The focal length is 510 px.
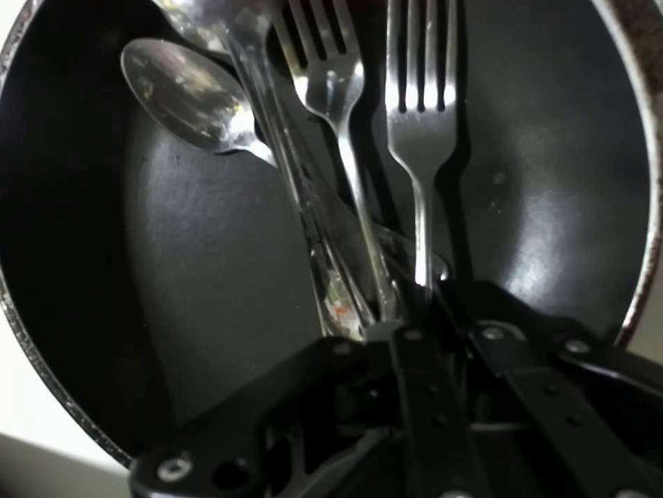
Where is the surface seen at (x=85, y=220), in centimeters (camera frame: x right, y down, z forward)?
(-8.7, -1.0, 18.1)

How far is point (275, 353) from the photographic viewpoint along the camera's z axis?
0.20m

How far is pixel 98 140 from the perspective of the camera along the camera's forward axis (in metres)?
0.18

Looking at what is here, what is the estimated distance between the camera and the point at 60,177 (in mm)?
173

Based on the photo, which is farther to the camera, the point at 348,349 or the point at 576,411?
the point at 348,349

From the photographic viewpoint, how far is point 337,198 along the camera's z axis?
181 millimetres

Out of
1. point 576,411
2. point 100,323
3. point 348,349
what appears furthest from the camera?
point 100,323

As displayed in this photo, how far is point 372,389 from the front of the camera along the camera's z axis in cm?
12.2

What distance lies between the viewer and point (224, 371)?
7.80 inches

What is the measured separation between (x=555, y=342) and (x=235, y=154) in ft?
0.41

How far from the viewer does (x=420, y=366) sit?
106 mm

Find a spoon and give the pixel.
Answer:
(188, 97)

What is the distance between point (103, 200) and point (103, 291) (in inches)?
1.30

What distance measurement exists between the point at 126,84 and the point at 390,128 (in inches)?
3.68

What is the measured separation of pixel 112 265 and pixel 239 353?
0.06m

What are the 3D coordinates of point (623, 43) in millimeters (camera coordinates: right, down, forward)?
(82, -58, 142)

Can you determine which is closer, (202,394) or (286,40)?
(286,40)

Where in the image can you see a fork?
(422,131)

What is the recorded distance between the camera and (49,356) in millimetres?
163
